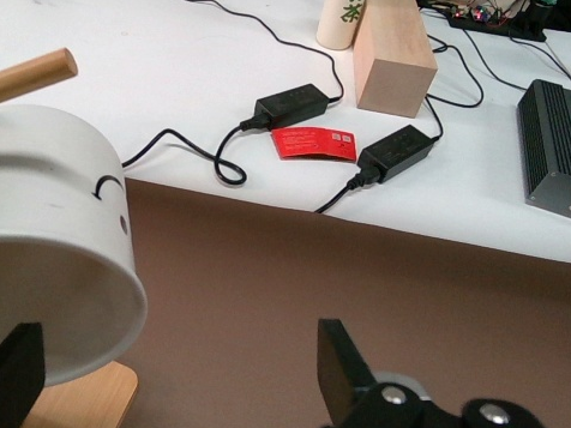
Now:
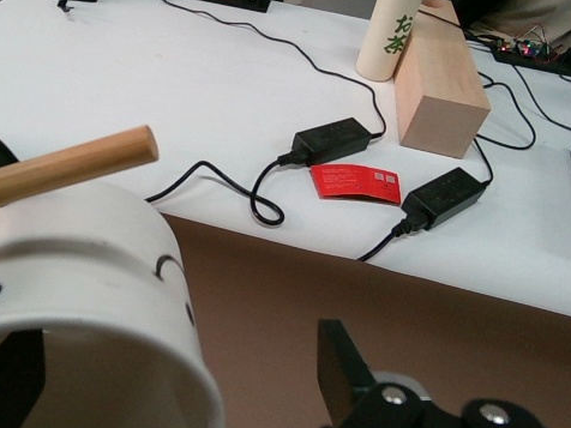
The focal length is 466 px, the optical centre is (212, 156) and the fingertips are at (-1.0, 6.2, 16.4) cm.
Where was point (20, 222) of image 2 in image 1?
out of view
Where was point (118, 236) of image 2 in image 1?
[62, 157]
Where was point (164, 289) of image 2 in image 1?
[103, 205]
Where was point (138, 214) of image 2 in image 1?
[79, 139]
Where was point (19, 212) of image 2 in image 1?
out of view
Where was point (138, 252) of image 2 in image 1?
[80, 170]
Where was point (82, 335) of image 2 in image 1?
[32, 249]
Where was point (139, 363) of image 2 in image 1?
[80, 274]
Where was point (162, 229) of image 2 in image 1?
[105, 152]
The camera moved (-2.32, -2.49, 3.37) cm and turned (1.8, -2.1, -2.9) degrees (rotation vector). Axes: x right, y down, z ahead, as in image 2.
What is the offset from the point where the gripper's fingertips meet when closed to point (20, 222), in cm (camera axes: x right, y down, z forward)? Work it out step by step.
In image 1: out of view, so can't triangulate
Depth by eye: about 14.8 cm
Right of the camera = (x - centre x) * depth / focal length = (20 - 212) * 14.8 / 466 = -6.1 cm
Down from the camera = (y - centre y) * depth / focal length = (222 - 156) * 14.8 / 466 = 2.1 cm
Offset = (right, down, depth) - fingertips = (-6.1, 2.1, 14.8) - (-1.0, 6.2, 16.4) = (-5.1, -4.1, -1.6) cm
If I closed now, would that point be between the fingertips? no
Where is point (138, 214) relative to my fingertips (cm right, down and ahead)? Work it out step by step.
In image 1: (79, 139)
Lens distortion: small
Corrected for the turn = (79, 139) rotated by (-1.8, 2.1, 2.9) degrees = (98, 148)
Shift in y = 148 - 214 = -66 px
Pixels from centre = 148 - 156 = -8 px
Depth = (focal length * move down - pixels from centre * move ahead) / shift = (466 * (-2.49) - (-8) * 3.37) / (-66) = (-1160.34 - (-26.96)) / (-66) = -1133.38 / (-66) = 17.2 cm
Right of the camera = (x - centre x) * depth / focal length = (138 - 212) * 17.2 / 466 = -2.7 cm
Down from the camera = (y - centre y) * depth / focal length = (214 - 156) * 17.2 / 466 = 2.1 cm
Offset = (right, down, depth) - fingertips = (-2.7, 2.1, 17.2) - (-1.0, 6.2, 16.4) = (-1.7, -4.1, 0.8) cm
If I closed now, would that point be between the fingertips? no
